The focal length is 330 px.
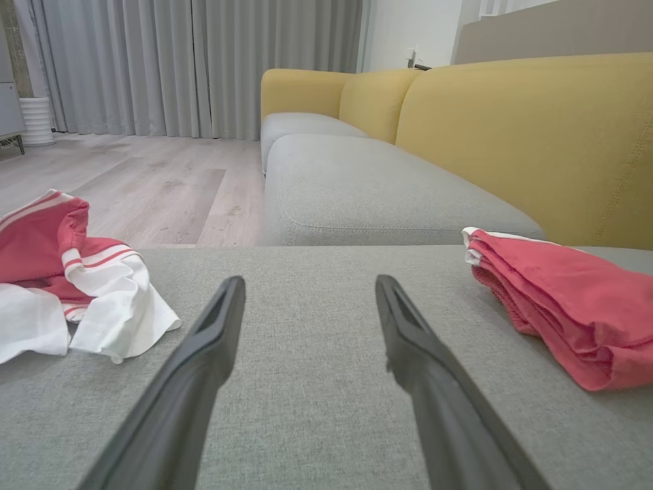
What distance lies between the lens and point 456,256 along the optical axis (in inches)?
16.07

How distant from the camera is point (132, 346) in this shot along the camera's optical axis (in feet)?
0.698

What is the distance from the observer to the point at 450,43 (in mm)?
1742

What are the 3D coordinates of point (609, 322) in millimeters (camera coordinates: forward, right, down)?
(217, 184, 50)

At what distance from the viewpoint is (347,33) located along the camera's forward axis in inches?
129.25

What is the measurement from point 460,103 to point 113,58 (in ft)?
10.709

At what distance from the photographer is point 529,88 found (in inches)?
33.68

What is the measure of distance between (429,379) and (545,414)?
186 mm

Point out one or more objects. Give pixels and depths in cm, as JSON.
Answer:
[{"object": "red folded garment", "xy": [600, 313], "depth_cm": 23.0}]

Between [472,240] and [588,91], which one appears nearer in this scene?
[472,240]

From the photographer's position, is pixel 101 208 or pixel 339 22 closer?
pixel 101 208

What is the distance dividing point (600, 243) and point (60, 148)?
3.301 m

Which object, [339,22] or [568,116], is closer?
[568,116]

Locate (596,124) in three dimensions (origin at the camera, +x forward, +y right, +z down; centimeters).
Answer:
(67.0, 53.0, -23.6)

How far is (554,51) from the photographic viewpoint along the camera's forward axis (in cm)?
115.8

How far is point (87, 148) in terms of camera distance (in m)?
2.539

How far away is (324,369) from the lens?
0.218 m

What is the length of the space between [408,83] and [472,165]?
762mm
